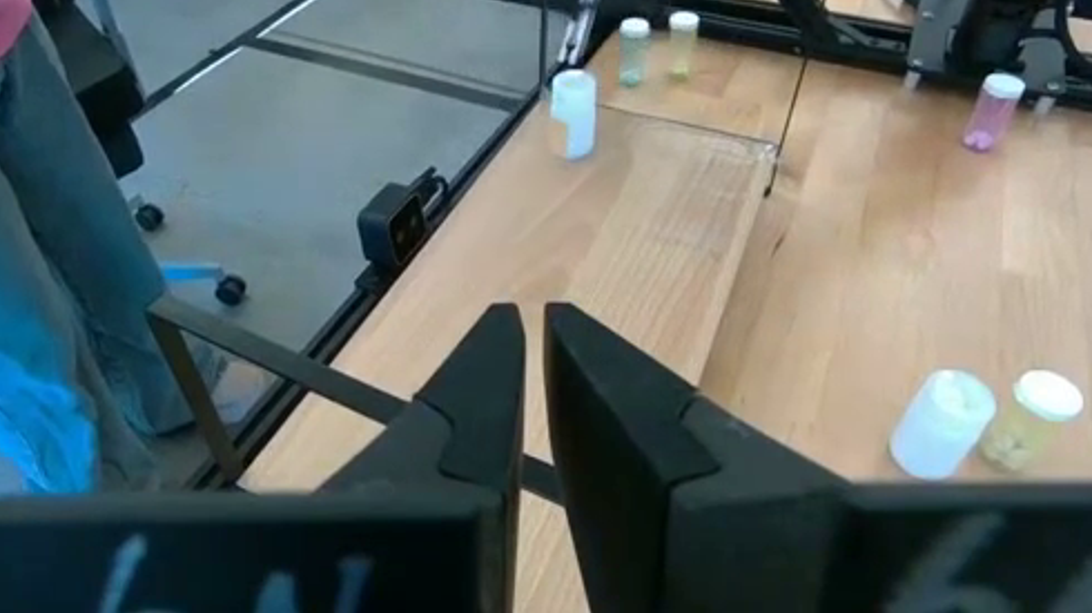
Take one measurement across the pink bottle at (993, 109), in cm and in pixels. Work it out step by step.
True span ~ 6.9 cm
Edge pixels: (975, 151), (1010, 74)
Span in the image = sqrt((1010 - 975)**2 + (151 - 74)**2) = 85 px
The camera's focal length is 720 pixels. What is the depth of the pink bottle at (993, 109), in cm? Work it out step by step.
Distance = focal length * true span / span in the image = 720 * 6.9 / 85 = 58.4 cm
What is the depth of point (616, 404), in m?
0.074
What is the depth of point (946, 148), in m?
0.617
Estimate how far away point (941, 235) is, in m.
0.540
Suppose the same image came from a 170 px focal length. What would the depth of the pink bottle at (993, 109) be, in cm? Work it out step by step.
Distance = focal length * true span / span in the image = 170 * 6.9 / 85 = 13.8 cm
